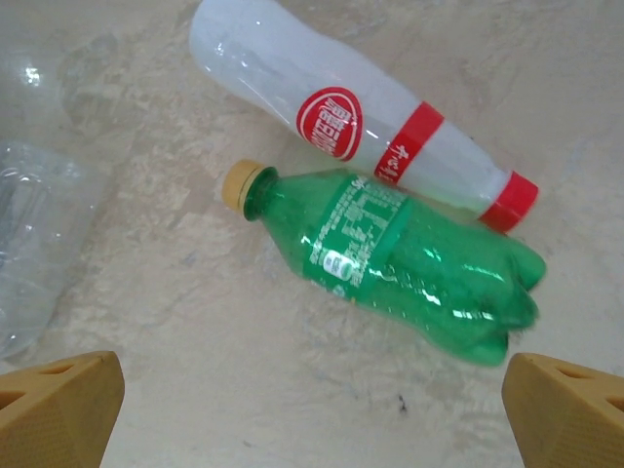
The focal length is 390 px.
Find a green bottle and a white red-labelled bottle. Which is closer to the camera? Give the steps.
Green bottle: pixel (391, 257), depth ~ 16.5 cm
White red-labelled bottle: pixel (341, 117), depth ~ 19.3 cm
Depths: 16.5 < 19.3
Closer: green bottle
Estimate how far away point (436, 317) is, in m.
0.167
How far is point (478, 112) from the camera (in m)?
0.227
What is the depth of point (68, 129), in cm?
28.9
